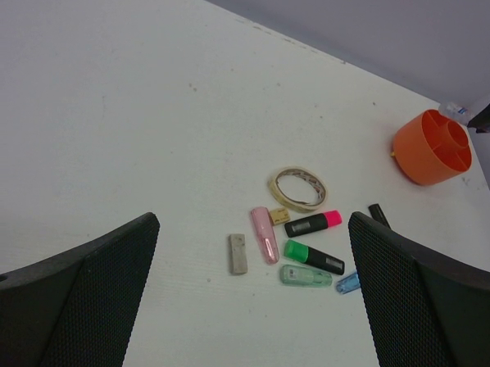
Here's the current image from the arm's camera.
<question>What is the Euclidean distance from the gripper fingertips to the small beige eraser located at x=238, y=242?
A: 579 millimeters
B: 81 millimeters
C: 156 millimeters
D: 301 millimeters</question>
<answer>D</answer>
